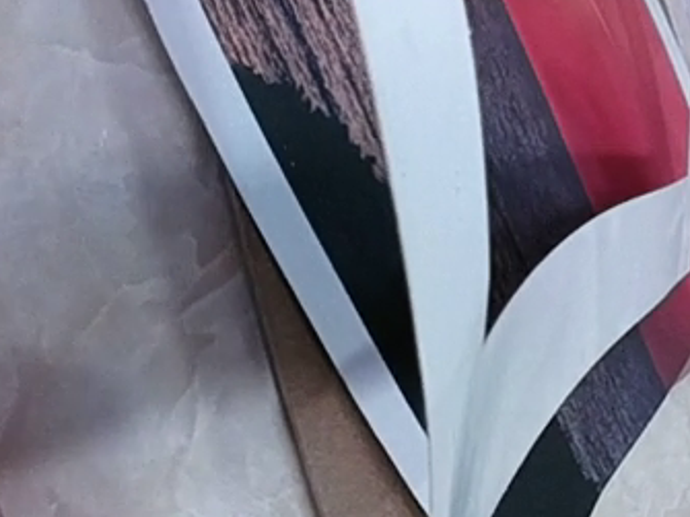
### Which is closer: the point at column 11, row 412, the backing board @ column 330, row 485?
point at column 11, row 412

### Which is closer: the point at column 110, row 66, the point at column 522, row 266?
point at column 110, row 66

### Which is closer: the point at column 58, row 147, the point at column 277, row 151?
point at column 58, row 147

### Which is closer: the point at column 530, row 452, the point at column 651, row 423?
point at column 530, row 452

